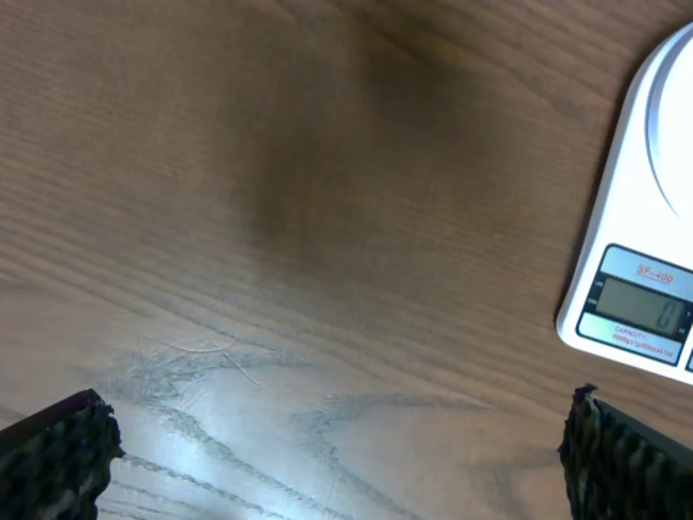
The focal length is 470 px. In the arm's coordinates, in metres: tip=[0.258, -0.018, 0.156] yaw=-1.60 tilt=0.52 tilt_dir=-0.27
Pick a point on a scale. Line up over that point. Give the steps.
Scale: at (683, 298)
Spot straight below the gripper: (301, 335)
Gap right in the image ≈ 0.215 m
Gap up in the image ≈ 0.022 m
Image right, in the arm's axes = (cos(yaw), sin(yaw)) = (cos(-1.60), sin(-1.60)) = (-0.029, -1.000)
Image up, in the arm's axes = (-sin(yaw), cos(yaw)) = (1.000, -0.029)
Move = gap right * image right + gap up * image up = 0.215 * (-0.029, -1.000) + 0.022 * (1.000, -0.029) = (0.016, -0.216) m
New position = tip + move = (0.258, -0.018) + (0.016, -0.216) = (0.274, -0.234) m
Distance to move = sqrt(0.016^2 + (-0.216)^2) = 0.217 m
Lined up already (within 0.02 m)? 0.217 >= 0.02, so no
